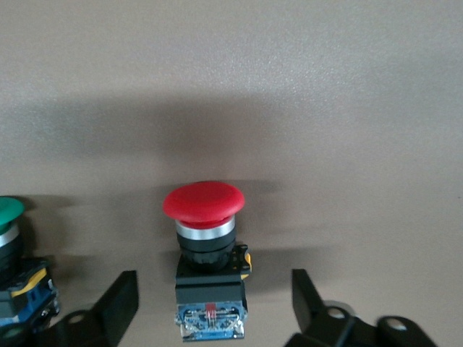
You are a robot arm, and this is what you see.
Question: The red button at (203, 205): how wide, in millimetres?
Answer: Best guess: 39 mm.

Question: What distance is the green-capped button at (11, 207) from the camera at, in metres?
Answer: I'd say 0.147 m.

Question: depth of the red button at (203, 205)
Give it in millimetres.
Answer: Somewhere near 134 mm.

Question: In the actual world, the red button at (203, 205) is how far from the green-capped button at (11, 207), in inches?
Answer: My estimate is 4.1 in.

